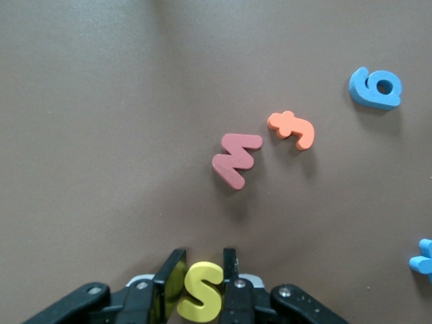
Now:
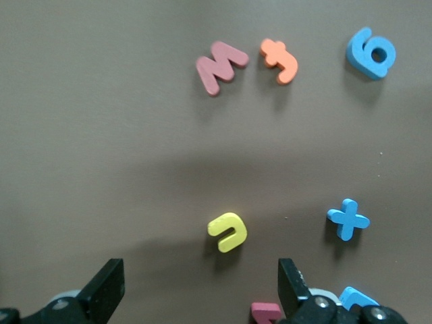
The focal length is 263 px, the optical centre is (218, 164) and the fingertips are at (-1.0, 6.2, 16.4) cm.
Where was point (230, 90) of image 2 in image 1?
[255, 176]
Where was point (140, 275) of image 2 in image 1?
out of view
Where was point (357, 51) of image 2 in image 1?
[363, 91]
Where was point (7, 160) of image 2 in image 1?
out of view
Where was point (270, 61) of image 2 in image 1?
[284, 133]
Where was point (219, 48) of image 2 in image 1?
[229, 141]
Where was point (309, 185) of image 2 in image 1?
[375, 241]
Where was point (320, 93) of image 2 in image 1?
[344, 142]
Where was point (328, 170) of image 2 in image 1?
[387, 217]
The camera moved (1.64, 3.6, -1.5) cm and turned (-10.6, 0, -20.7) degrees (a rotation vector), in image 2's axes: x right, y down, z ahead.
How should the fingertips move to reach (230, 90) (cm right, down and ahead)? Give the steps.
Same point in image 1: (255, 176)
Lens distortion: small
Corrected for the turn = (255, 176) rotated by (10.6, 0, 20.7) degrees = (257, 141)
Disparity in y = 141 - 90 = 51 px
Pixels from centre = 141 - 164 = -23 px
Depth = (focal length · move down - pixels from centre · move ahead) / disparity = (263 · 3.6 - (-23) · (-1.5)) / 51 = (946.8 - 34.5) / 51 = 912.3 / 51 = 17.9 cm
Right of the camera = (x - centre x) · depth / focal length = (230 - 218) · 17.9 / 263 = 0.8 cm
Down from the camera = (y - centre y) · depth / focal length = (90 - 164) · 17.9 / 263 = -5.0 cm
Offset = (right, down, depth) - fingertips = (0.8, -5.0, 17.9) - (-1.0, 6.2, 16.4) = (1.8, -11.2, 1.5) cm
Between the fingers? no
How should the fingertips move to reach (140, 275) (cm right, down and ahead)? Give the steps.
Same point in image 1: out of view, so can't triangulate
Estimated depth ≈ 19.0 cm
Right of the camera = (x - centre x) · depth / focal length = (140 - 218) · 19.0 / 263 = -5.6 cm
Down from the camera = (y - centre y) · depth / focal length = (275 - 164) · 19.0 / 263 = 8.0 cm
Offset = (right, down, depth) - fingertips = (-5.6, 8.0, 19.0) - (-1.0, 6.2, 16.4) = (-4.6, 1.8, 2.6) cm
Between the fingers? no
